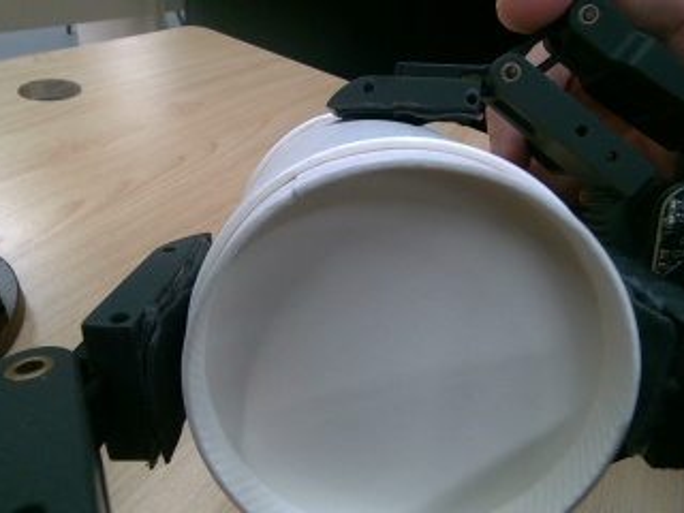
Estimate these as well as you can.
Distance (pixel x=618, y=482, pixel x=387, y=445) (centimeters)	17.2
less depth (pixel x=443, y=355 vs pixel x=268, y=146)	pixel x=443, y=355
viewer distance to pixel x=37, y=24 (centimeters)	143.2
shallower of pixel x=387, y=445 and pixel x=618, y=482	pixel x=387, y=445
